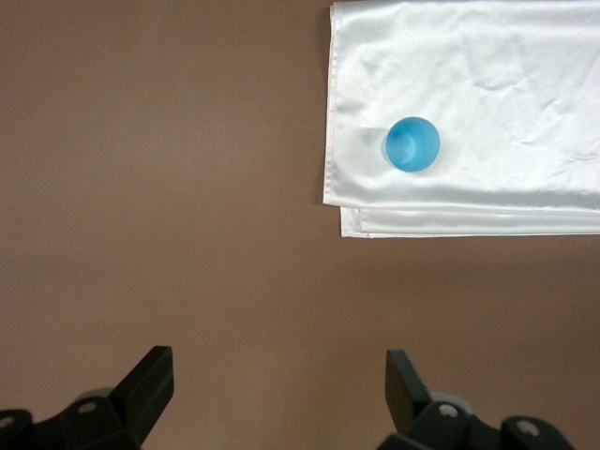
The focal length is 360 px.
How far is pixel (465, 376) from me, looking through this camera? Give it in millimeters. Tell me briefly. Pixel (465, 376) appears at a camera distance of 628 millimeters.
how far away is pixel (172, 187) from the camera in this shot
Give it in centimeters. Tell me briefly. The range from the camera to pixel (172, 187) is 59.8 centimeters.
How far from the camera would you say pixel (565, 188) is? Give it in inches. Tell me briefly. From where the picture was taken, pixel (565, 188) is about 22.6 inches away.
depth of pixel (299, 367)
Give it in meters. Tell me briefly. Measured from the camera, pixel (299, 367) is 0.634 meters away.
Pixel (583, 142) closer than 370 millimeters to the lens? Nope
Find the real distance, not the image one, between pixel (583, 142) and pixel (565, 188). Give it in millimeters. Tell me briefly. The distance separating pixel (583, 142) and pixel (565, 188) is roughly 75 millimeters.
